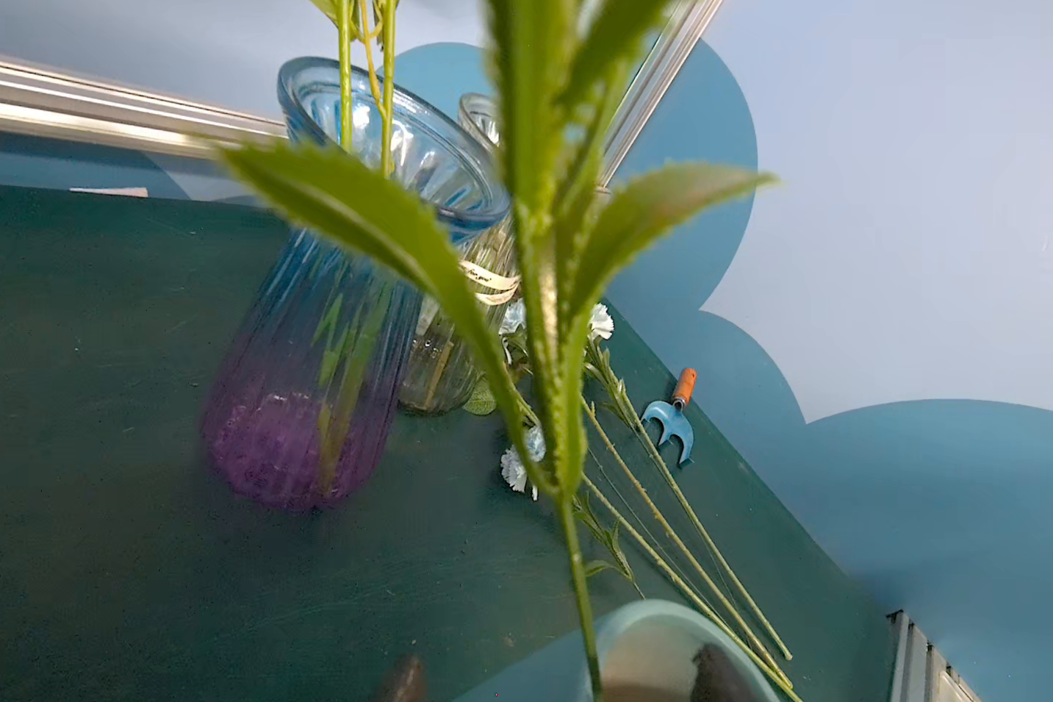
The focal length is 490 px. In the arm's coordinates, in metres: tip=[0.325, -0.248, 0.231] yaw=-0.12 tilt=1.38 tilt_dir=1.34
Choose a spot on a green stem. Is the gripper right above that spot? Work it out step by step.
Green stem: at (660, 517)
Spot straight below the gripper: below the picture
Error right in the picture ≈ 0.243 m
Error up in the picture ≈ 0.244 m
Picture right, in the arm's axes = (cos(yaw), sin(yaw)) = (cos(-0.12), sin(-0.12)) = (0.993, -0.120)
Picture up, in the arm's axes = (-sin(yaw), cos(yaw)) = (0.120, 0.993)
Move = error right * picture right + error up * picture up = 0.243 * (0.993, -0.120) + 0.244 * (0.120, 0.993) = (0.271, 0.213) m
Target = tip + move = (0.325, -0.248) + (0.271, 0.213) = (0.596, -0.035) m
Distance to move = sqrt(0.271^2 + 0.213^2) = 0.345 m
Lined up (within 0.02 m)? 0.345 >= 0.02, so no
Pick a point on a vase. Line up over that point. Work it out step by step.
Vase: at (302, 401)
Spot straight below the gripper: below the picture
Error right in the picture ≈ -0.076 m
Error up in the picture ≈ 0.144 m
Picture right, in the arm's axes = (cos(yaw), sin(yaw)) = (cos(-0.12), sin(-0.12)) = (0.993, -0.120)
Picture up, in the arm's axes = (-sin(yaw), cos(yaw)) = (0.120, 0.993)
Move = error right * picture right + error up * picture up = -0.076 * (0.993, -0.120) + 0.144 * (0.120, 0.993) = (-0.058, 0.152) m
Target = tip + move = (0.325, -0.248) + (-0.058, 0.152) = (0.267, -0.096) m
Distance to move = sqrt((-0.058)^2 + 0.152^2) = 0.163 m
Already lined up (within 0.02 m)? 0.163 >= 0.02, so no
